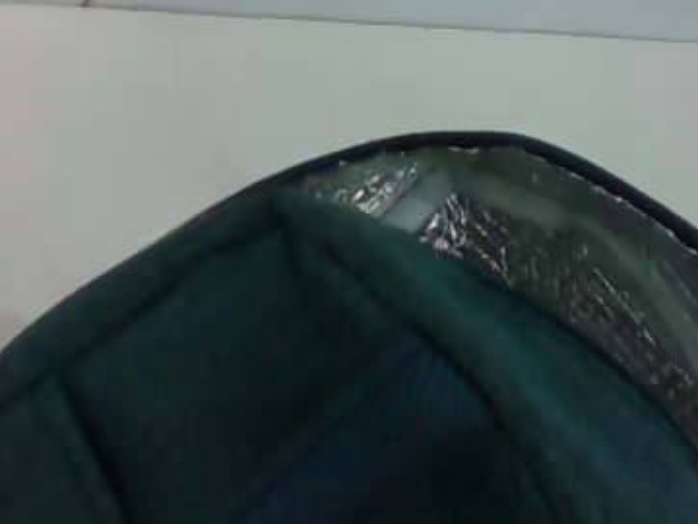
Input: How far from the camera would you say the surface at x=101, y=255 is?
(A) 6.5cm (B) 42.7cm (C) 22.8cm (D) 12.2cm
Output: B
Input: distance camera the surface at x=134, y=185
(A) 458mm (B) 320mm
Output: A
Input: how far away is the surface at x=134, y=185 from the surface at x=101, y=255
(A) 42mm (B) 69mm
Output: A
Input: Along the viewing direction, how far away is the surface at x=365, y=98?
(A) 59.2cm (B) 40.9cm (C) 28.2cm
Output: A
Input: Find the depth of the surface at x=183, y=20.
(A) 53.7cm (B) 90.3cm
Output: A
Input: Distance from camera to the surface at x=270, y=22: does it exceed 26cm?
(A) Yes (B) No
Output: A
